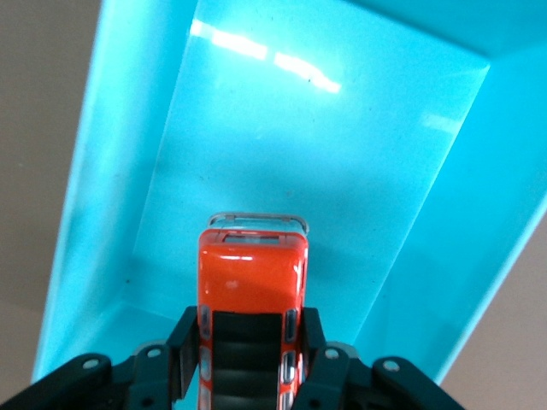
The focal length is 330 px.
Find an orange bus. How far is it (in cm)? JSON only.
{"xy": [253, 254], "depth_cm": 13.3}
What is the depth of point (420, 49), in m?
0.242
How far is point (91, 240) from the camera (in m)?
0.212
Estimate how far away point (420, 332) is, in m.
0.220
